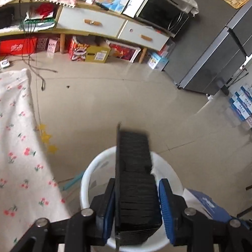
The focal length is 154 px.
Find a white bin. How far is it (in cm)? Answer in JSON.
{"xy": [95, 170], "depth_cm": 24.1}
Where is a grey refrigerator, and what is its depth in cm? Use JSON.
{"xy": [232, 45], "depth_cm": 102.9}
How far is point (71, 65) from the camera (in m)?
0.835
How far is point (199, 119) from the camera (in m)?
1.250
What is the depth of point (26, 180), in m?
0.154
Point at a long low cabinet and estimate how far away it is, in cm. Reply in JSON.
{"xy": [95, 22], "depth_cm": 75.5}
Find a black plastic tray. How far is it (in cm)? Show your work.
Location: (136, 187)
Edge pixels: (115, 186), (157, 186)
Apparent size = 157 - 115 = 42 px
Real size ≈ 3.3 cm
Depth = focal length · real size / apparent size = 154 · 3.3 / 42 = 12.1 cm
